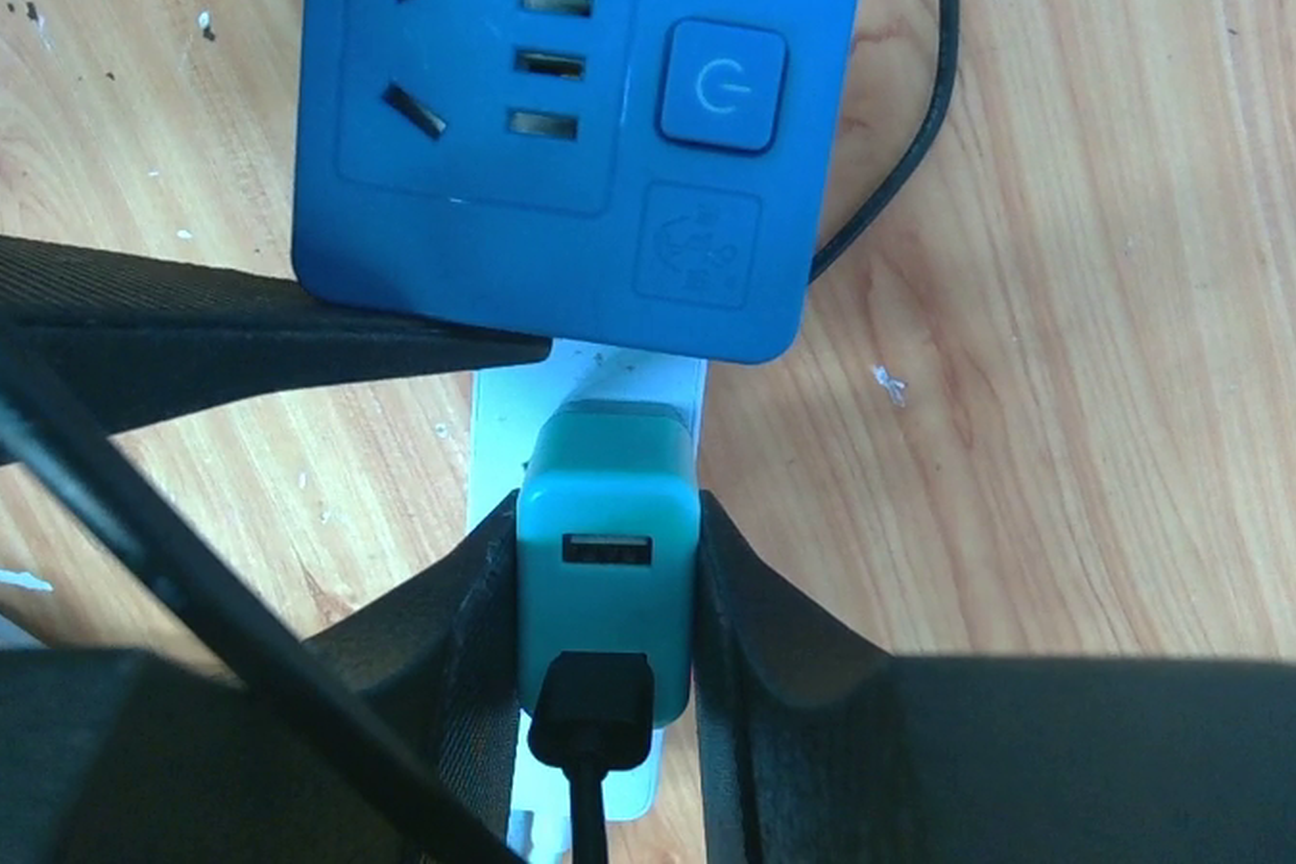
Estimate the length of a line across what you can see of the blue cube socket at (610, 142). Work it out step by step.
Physical size ≈ 5.8 cm
Opposite edges: (298, 125), (827, 154)
Size in the image = √((827 - 298)² + (154 - 125)²) = 530 px
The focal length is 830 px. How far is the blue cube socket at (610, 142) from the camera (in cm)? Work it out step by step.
Depth = focal length · physical size / size in the image = 830 · 5.8 / 530 = 9.1 cm
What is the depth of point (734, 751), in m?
0.076
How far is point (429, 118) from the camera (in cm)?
8.9
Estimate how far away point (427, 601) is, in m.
0.093
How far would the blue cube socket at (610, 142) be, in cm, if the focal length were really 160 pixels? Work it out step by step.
Depth = focal length · physical size / size in the image = 160 · 5.8 / 530 = 1.8 cm
